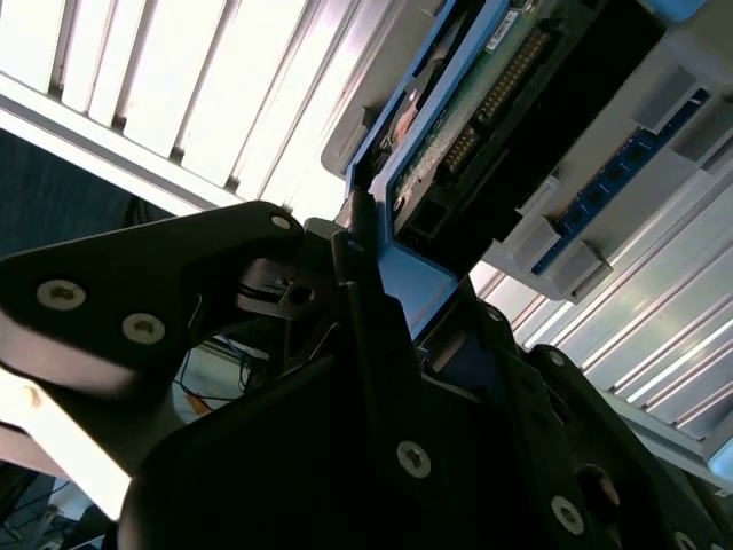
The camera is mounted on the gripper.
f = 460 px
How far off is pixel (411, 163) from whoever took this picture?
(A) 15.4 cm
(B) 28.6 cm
A
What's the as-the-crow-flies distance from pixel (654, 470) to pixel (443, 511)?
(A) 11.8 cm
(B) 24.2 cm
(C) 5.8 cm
C
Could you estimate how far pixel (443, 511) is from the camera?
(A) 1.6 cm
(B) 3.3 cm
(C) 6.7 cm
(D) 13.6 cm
C
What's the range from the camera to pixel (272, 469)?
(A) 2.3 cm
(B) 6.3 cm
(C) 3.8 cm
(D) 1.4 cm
B
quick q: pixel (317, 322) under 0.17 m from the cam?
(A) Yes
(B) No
A
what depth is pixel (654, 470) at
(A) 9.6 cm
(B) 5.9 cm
A
